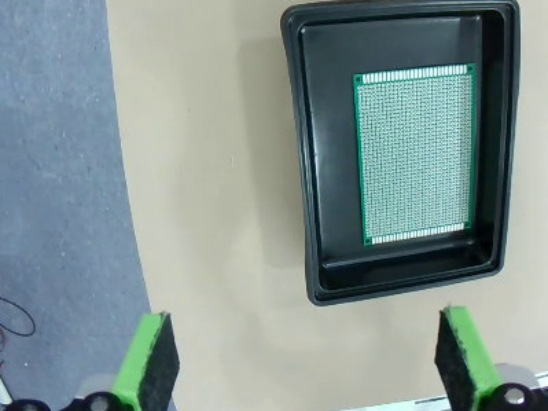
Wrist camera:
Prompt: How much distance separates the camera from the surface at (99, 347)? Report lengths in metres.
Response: 1.491 m

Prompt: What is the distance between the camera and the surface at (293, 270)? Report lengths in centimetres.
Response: 34.8 cm

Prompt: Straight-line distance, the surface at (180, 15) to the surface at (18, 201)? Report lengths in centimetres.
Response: 117.9 cm

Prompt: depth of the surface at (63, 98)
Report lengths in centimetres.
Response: 112.3 cm

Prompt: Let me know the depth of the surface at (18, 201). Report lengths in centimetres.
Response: 124.5 cm

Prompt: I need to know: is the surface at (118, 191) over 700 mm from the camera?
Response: Yep

